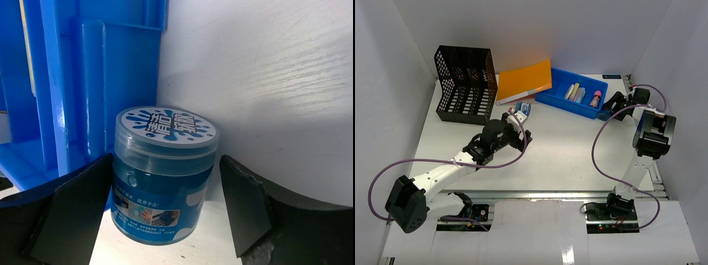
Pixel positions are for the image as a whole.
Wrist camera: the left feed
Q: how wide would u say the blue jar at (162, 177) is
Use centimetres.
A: Probably around 5.6 centimetres.
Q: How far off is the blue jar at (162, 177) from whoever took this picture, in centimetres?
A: It's about 11.0 centimetres away.
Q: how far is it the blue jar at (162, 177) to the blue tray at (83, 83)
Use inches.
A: Estimated: 2.5 inches.
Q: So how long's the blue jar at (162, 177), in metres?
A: It measures roughly 0.089 metres.
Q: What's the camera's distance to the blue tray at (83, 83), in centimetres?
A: Depth: 11.3 centimetres.
